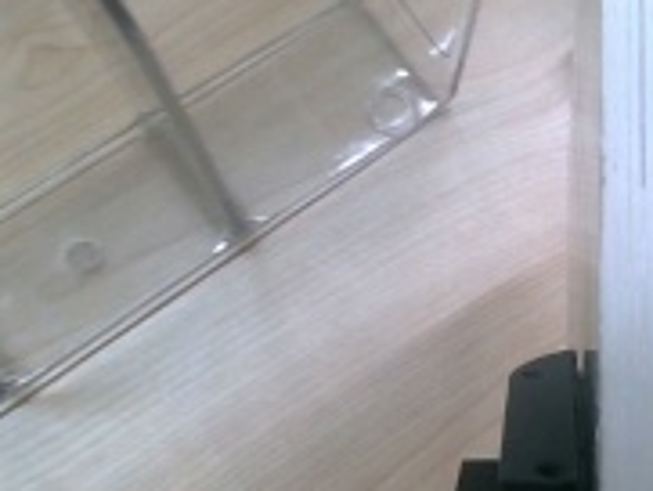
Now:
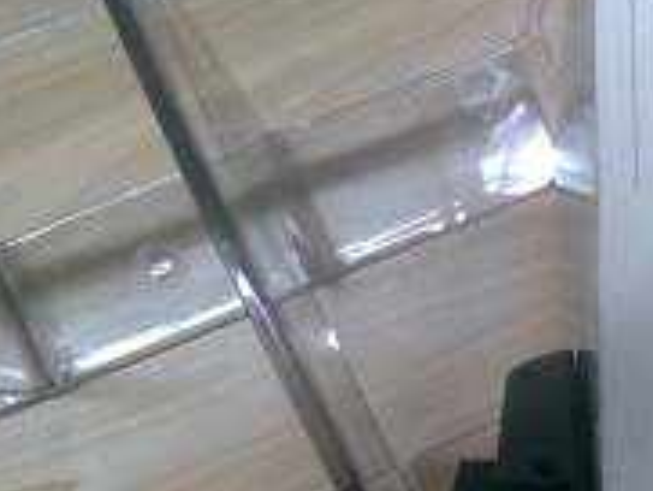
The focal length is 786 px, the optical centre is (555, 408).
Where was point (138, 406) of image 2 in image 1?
out of view
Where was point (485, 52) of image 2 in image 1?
out of view
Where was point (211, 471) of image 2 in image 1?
out of view
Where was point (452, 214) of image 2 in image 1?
out of view
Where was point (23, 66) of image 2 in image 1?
out of view
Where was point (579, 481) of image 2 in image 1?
on the gripper
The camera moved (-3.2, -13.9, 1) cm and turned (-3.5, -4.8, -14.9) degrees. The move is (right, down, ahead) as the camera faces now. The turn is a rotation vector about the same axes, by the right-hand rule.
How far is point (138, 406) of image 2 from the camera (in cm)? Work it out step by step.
Match in image 1: out of view, so can't triangulate
Depth ≈ 21.6 cm
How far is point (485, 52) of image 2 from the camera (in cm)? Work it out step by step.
Match in image 1: out of view, so can't triangulate
Depth ≈ 22.5 cm
